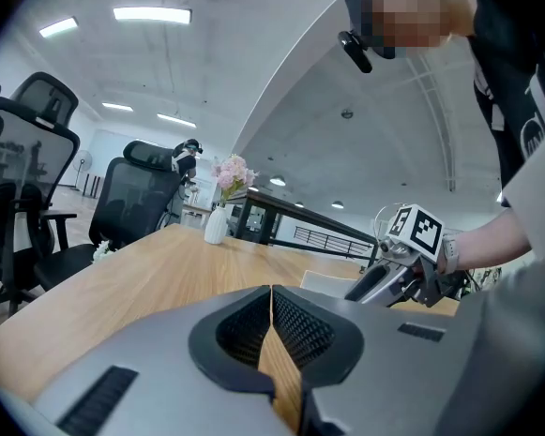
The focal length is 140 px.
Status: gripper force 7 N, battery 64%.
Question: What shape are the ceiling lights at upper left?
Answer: Long rectangles.

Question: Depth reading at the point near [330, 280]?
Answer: approx. 0.27 m

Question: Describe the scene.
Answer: A wooden table stands in a bright room with a white ceiling and office chairs on the left. A vase of flowers sits on the table, and a person on the right holds a gripper device. The camera's own gripper jaws fill the foreground.

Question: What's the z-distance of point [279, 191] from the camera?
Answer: approx. 6.85 m

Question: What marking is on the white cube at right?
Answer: It has a black and white square fiducial pattern.

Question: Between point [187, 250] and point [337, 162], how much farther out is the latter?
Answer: approx. 3.73 m

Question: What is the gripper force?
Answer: The gripper force is 7 N.

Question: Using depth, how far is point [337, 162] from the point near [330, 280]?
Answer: approx. 4.62 m

